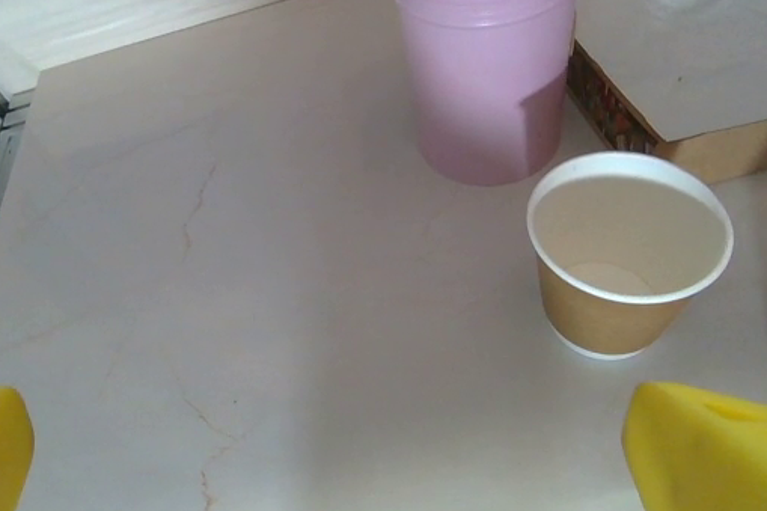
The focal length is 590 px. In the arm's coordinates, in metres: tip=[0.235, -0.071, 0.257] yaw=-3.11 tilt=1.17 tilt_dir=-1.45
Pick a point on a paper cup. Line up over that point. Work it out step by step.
Paper cup: pixel (632, 237)
Going straight down, the gripper lands: below the image
Gap right in the image: about 0.135 m
Gap up in the image: about 0.166 m
Image right, in the arm's axes = (cos(yaw), sin(yaw)) = (cos(-3.11), sin(-3.11)) = (-1.000, -0.032)
Image up, in the arm's axes = (-sin(yaw), cos(yaw)) = (0.032, -1.000)
Move = gap right * image right + gap up * image up = 0.135 * (-1.000, -0.032) + 0.166 * (0.032, -1.000) = (-0.130, -0.170) m
Target = tip + move = (0.235, -0.071) + (-0.130, -0.170) = (0.105, -0.241) m
Distance to move = sqrt((-0.130)^2 + (-0.170)^2) = 0.214 m
Lined up before the move (within 0.02 m)? 0.214 >= 0.02, so no
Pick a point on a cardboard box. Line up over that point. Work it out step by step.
Cardboard box: pixel (715, 157)
Going straight down, the gripper lands: below the image
Gap right in the image: about 0.204 m
Gap up in the image: about 0.222 m
Image right, in the arm's axes = (cos(yaw), sin(yaw)) = (cos(-3.11), sin(-3.11)) = (-1.000, -0.032)
Image up, in the arm's axes = (-sin(yaw), cos(yaw)) = (0.032, -1.000)
Move = gap right * image right + gap up * image up = 0.204 * (-1.000, -0.032) + 0.222 * (0.032, -1.000) = (-0.197, -0.229) m
Target = tip + move = (0.235, -0.071) + (-0.197, -0.229) = (0.038, -0.300) m
Distance to move = sqrt((-0.197)^2 + (-0.229)^2) = 0.302 m
Lined up before the move (within 0.02 m)? 0.302 >= 0.02, so no
